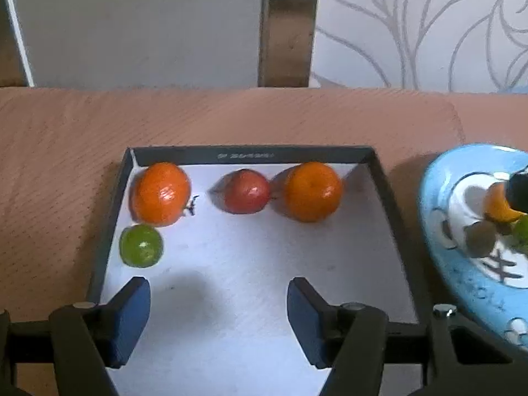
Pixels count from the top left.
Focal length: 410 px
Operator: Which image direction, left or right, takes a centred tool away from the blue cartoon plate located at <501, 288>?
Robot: Left.
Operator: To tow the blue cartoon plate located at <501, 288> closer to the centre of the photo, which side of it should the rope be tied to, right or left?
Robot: Left.
